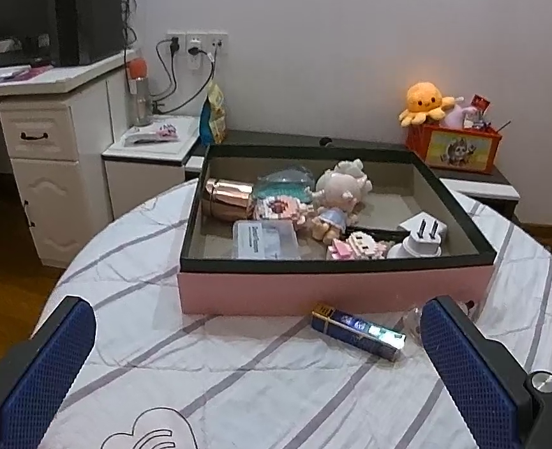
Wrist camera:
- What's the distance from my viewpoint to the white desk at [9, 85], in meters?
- Around 0.955 meters.
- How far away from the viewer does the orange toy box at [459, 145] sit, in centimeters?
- The orange toy box at [459, 145] sits about 128.7 centimeters away.
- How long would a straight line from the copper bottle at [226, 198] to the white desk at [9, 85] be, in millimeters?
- Close to 1017 millimeters.
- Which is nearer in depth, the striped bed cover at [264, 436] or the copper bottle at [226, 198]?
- The striped bed cover is in front.
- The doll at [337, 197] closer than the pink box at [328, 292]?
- No
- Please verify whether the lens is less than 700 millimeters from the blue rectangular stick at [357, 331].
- Yes
